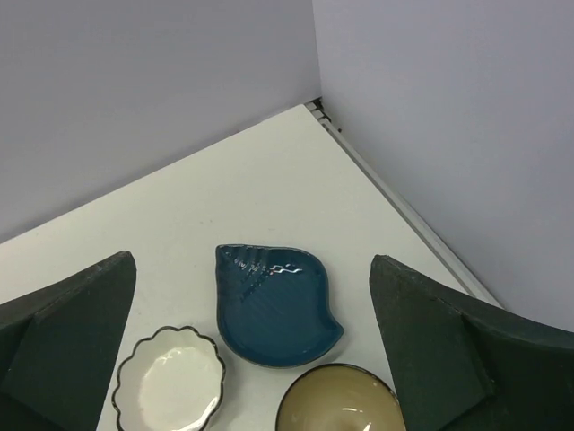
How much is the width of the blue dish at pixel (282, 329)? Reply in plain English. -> About 5.8 in.
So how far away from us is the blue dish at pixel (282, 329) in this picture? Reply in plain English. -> It's 19.6 in away.
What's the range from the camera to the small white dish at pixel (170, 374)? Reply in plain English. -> Maybe 19.8 in.
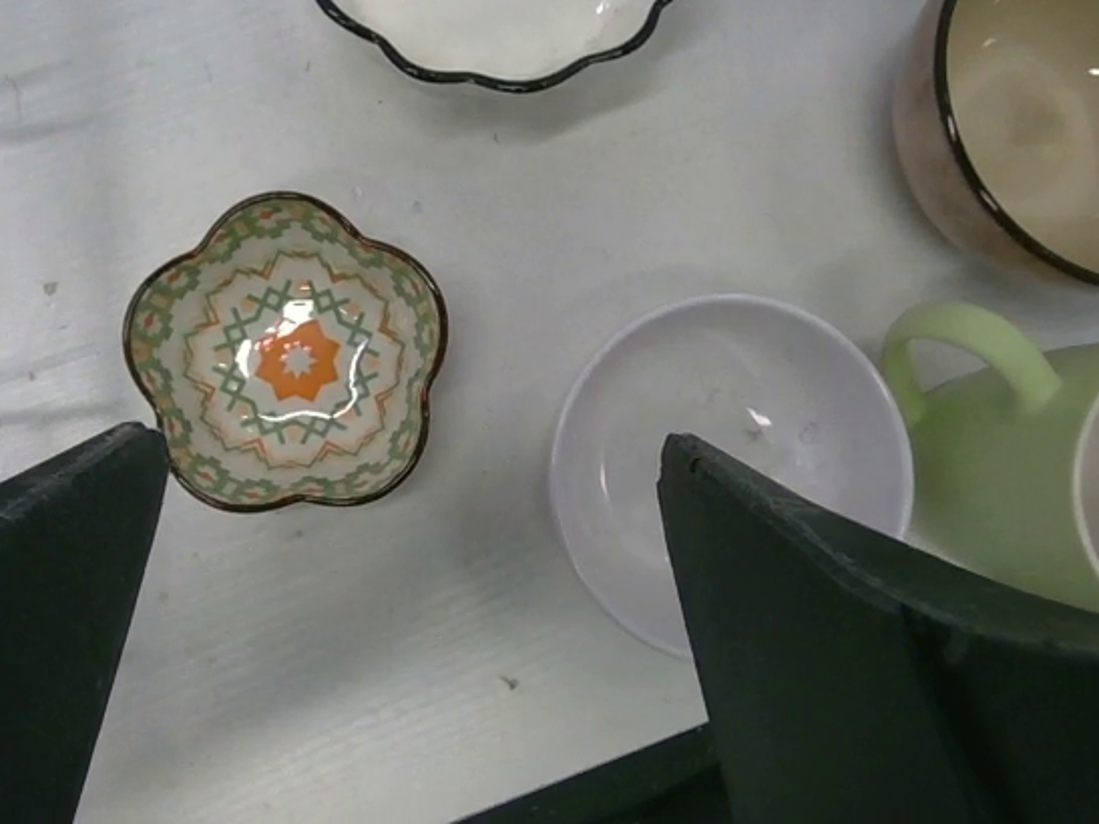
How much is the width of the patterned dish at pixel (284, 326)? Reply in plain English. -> About 3.9 in.
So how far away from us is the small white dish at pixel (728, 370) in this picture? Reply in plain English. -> It's 11.9 in away.
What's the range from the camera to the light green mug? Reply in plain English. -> Maybe 8.6 in.
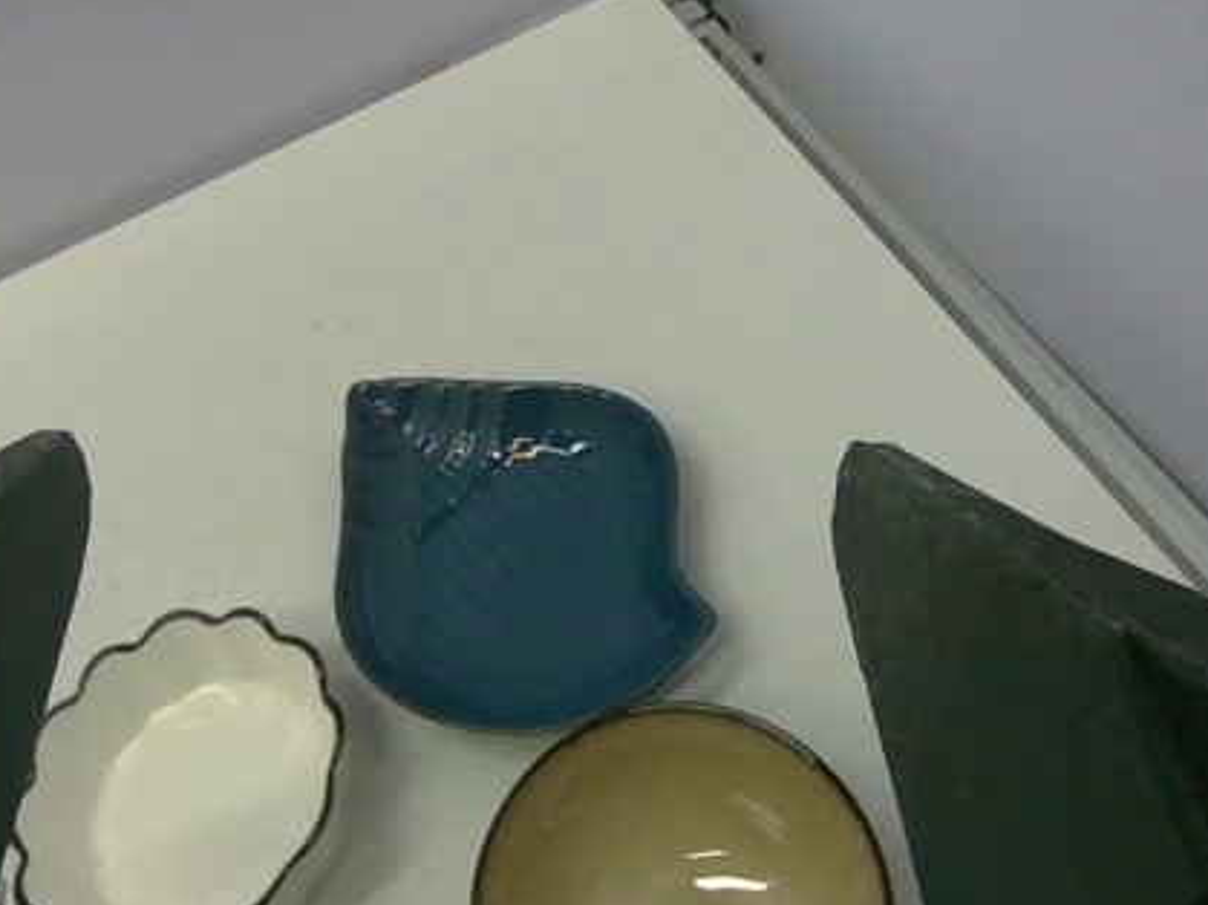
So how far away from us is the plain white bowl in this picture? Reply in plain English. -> It's 20.3 in away.
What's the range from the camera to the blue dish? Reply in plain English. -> Maybe 20.4 in.
